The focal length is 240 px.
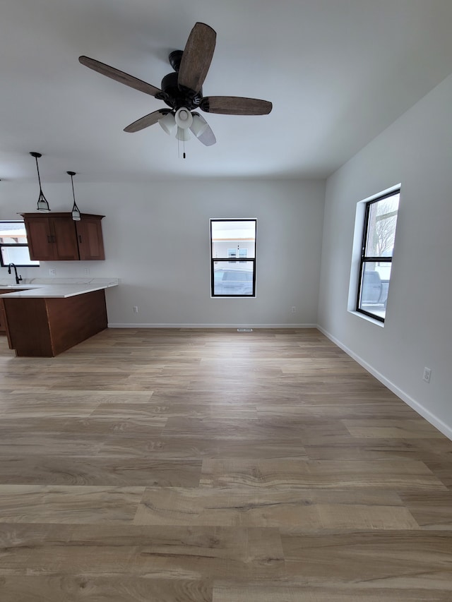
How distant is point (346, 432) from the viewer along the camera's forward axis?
191cm

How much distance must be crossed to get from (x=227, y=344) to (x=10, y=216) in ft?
15.5

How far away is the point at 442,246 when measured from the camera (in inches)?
75.2

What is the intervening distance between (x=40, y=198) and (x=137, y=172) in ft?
4.74

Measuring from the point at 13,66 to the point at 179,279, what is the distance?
3.26 meters

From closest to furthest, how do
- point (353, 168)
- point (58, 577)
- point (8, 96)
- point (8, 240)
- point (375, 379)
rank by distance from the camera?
point (58, 577), point (8, 96), point (375, 379), point (353, 168), point (8, 240)

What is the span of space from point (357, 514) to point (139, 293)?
441 cm

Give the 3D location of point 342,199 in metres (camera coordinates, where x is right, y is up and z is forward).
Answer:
(1.78, 1.55, 3.61)

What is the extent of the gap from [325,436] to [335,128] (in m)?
3.00

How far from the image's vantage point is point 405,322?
7.57 feet

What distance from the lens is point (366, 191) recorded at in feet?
9.71

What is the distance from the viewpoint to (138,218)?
176 inches

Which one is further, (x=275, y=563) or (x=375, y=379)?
(x=375, y=379)

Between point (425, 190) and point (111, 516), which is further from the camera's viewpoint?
point (425, 190)

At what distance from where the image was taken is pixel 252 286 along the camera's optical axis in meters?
4.68

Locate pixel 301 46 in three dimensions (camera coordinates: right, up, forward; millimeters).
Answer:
(491, 1661, 1548)

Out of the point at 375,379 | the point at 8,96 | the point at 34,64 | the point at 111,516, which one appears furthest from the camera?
the point at 375,379

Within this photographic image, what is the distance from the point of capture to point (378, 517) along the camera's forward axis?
4.21 feet

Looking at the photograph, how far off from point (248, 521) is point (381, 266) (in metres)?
2.86

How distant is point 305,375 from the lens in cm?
284

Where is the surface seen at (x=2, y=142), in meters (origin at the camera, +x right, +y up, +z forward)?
(-2.66, 1.88, 2.82)

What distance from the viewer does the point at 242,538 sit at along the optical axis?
3.89ft

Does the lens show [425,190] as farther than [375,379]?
No
